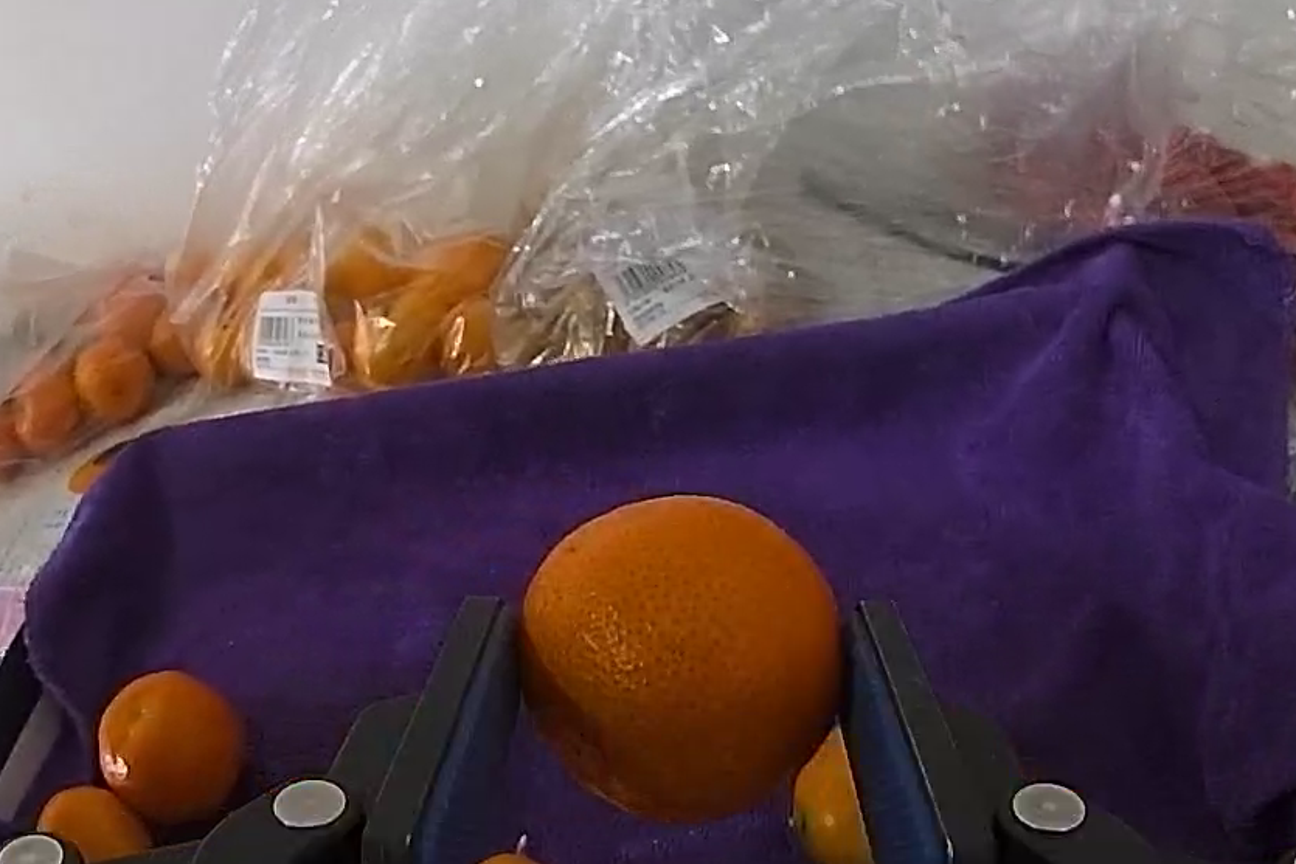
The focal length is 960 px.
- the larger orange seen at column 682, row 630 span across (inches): 1.4
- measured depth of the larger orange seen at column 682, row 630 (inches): 3.9
